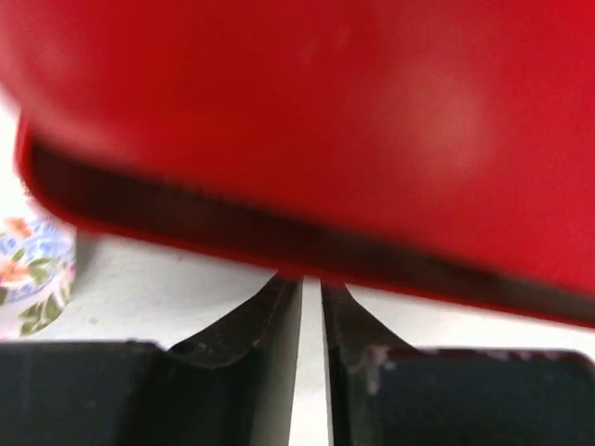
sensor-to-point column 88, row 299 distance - 14.7 centimetres
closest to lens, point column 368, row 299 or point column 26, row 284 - point column 26, row 284
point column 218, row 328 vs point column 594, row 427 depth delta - 5.9 centimetres
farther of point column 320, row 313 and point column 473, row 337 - point column 473, row 337
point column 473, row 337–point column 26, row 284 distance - 19.9 centimetres
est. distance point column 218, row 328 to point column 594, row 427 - 7.1 centimetres
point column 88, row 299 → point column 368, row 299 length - 11.0 centimetres
